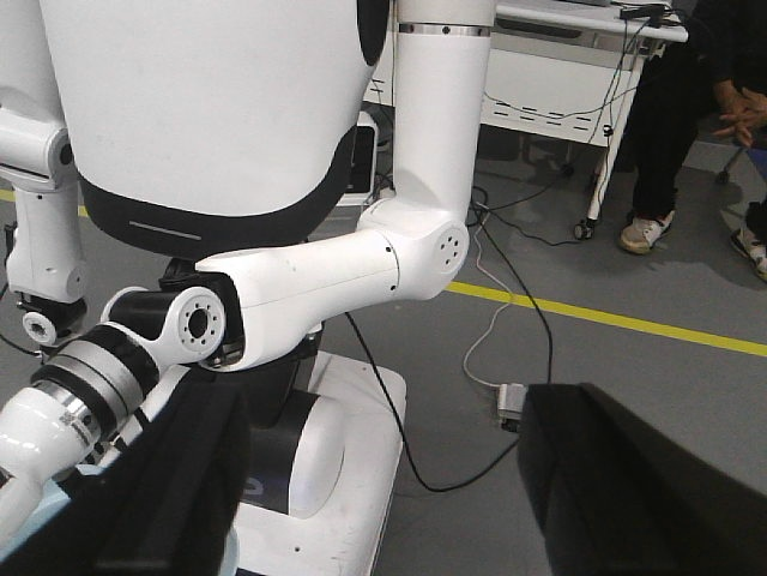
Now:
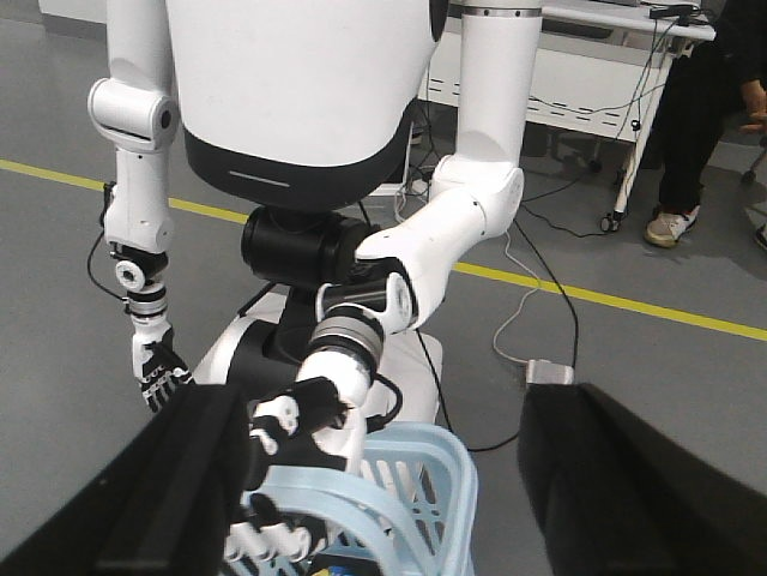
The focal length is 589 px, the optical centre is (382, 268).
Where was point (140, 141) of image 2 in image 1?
[37, 179]
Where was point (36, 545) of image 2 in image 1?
on the gripper
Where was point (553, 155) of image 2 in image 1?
[524, 159]
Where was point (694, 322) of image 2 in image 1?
[671, 334]
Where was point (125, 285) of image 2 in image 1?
[35, 338]
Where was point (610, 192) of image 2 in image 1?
[583, 197]
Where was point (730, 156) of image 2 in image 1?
[704, 155]
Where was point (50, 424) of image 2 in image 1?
out of view
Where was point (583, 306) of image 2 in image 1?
[556, 321]
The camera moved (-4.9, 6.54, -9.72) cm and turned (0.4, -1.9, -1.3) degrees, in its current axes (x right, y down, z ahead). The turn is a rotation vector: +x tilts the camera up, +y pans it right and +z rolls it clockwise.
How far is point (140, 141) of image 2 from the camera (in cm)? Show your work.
Match in image 1: (37, 179)
Lens distortion: small
Without the rotation = (37, 179) rotated by (-0.4, 1.9, 1.3) degrees = (65, 177)
Parallax in x = 65 - 140 = -75 px
Pixels from centre = 65 - 382 = -317 px
Depth = (focal length * move right - pixels from centre * move ahead) / parallax = (589 * (-4.9) - (-317) * (-9.72)) / (-75) = (-2886.1 - 3081.24) / (-75) = -5967.34 / (-75) = 79.6 cm
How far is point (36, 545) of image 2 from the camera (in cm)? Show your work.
Match in image 1: it moves with the camera, so can't triangulate
Estimated depth: about 7.5 cm
